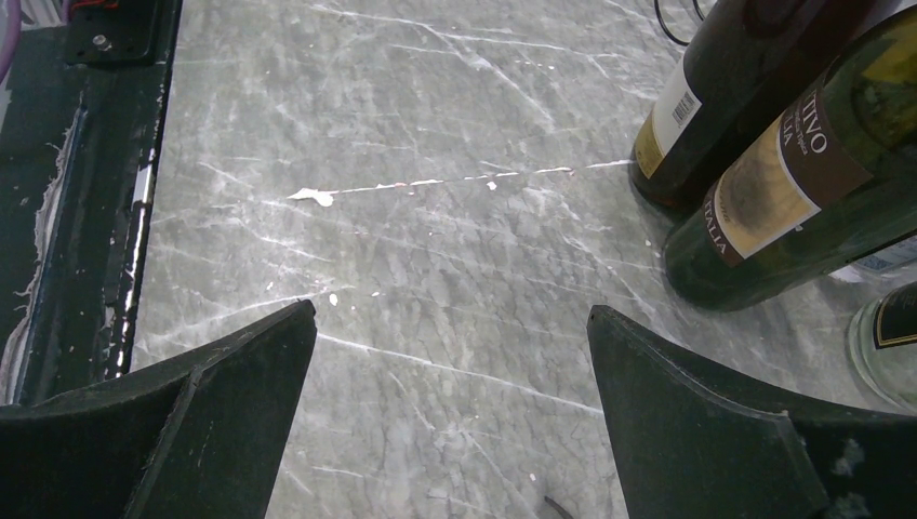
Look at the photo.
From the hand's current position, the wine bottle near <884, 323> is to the right.
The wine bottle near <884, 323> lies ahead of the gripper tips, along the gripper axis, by 0.071 metres.
